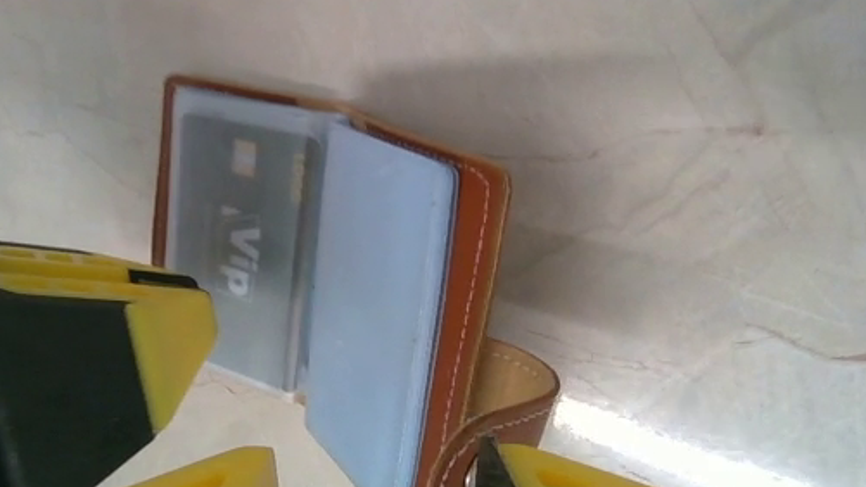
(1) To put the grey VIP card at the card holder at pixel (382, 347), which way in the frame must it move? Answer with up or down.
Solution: down
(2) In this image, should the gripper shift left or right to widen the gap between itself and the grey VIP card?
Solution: right
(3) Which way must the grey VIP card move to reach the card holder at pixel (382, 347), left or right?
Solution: right
